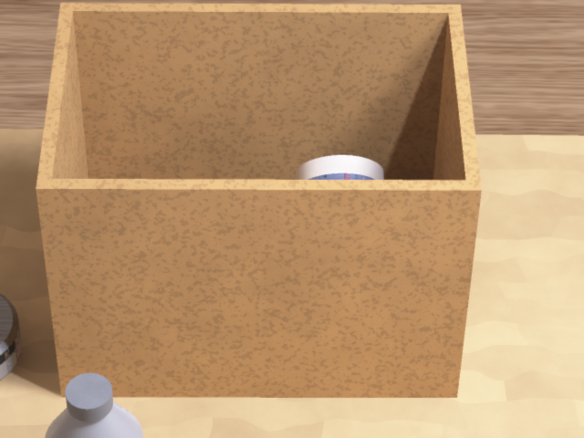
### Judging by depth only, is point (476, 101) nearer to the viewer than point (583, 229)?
nope

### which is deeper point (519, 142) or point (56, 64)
point (519, 142)

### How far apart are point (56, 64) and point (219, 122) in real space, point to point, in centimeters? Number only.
17

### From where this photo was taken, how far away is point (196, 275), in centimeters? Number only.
129

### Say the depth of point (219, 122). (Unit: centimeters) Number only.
145

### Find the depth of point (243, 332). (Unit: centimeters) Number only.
134

